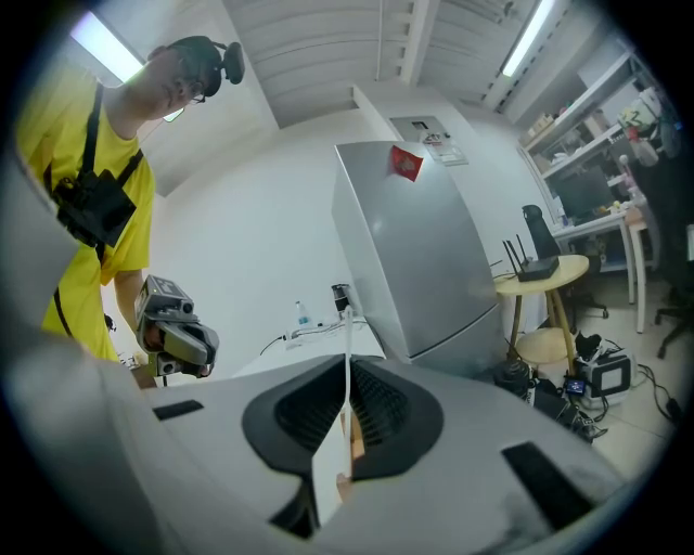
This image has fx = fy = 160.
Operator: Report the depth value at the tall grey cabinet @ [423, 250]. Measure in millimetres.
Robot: 536 millimetres
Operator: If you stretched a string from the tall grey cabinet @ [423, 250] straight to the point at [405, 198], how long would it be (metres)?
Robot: 0.20 metres
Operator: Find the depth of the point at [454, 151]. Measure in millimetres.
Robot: 976 millimetres
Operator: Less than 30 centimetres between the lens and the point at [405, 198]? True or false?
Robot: False
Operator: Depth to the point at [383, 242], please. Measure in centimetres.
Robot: 52 centimetres
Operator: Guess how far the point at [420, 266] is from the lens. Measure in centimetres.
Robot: 53 centimetres
